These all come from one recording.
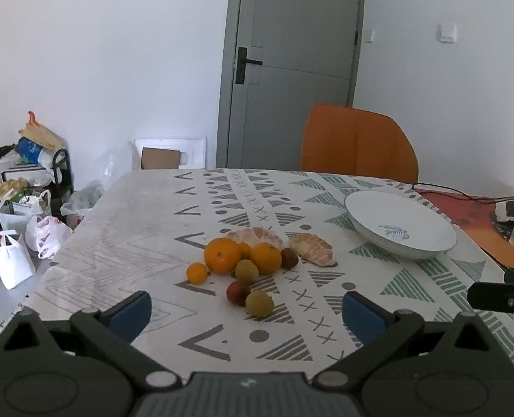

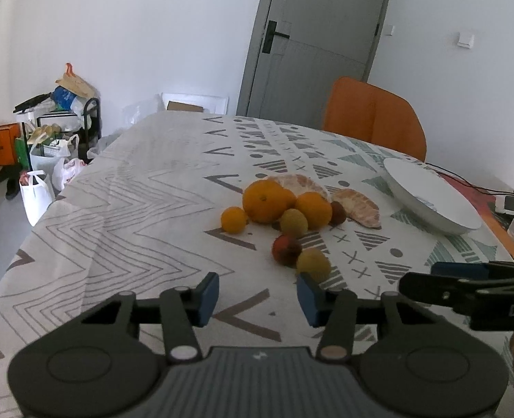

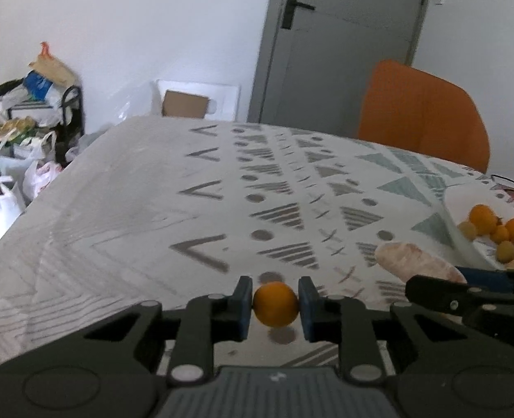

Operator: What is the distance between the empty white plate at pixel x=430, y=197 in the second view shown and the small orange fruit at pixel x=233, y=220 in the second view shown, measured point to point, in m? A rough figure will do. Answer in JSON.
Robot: {"value_m": 0.4}
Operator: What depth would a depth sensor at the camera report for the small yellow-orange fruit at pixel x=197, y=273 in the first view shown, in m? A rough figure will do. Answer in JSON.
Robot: {"value_m": 0.3}
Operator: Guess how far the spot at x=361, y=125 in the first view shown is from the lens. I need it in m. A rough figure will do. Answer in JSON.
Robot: {"value_m": 1.0}
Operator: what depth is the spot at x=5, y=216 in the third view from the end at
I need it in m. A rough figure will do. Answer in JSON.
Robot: {"value_m": 1.2}
